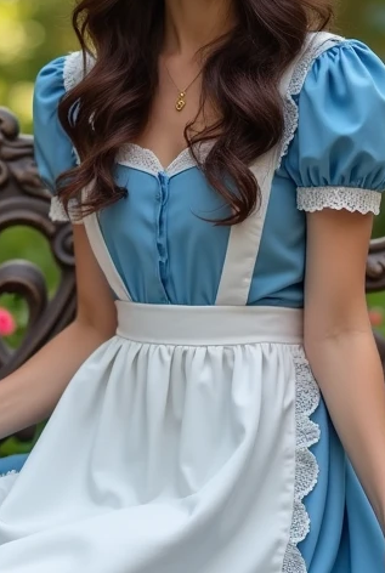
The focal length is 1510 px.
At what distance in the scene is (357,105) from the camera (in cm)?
225

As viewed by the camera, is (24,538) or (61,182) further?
(61,182)

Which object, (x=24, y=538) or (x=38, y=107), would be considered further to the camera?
(x=38, y=107)

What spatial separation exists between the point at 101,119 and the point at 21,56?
18.0ft

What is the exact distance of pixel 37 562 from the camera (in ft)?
6.78

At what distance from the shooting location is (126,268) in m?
2.39

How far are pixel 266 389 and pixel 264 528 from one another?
0.70ft

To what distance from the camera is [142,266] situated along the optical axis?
237 centimetres

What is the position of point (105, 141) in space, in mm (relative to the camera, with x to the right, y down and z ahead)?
(-139, -230, 2397)

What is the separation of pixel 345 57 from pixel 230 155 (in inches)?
9.2

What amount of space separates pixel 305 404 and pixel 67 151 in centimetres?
60

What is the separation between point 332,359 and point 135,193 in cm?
40

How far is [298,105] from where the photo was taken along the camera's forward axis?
91.4 inches

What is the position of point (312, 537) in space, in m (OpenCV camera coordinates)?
(0.18, 0.37, 2.23)

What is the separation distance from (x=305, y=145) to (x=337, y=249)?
165 millimetres

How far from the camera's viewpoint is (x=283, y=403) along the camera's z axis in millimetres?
2273

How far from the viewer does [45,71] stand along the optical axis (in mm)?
2561

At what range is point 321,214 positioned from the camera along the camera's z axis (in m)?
2.29

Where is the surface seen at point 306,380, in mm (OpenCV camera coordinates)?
(175, 144, 2326)

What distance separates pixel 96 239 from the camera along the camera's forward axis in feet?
8.00
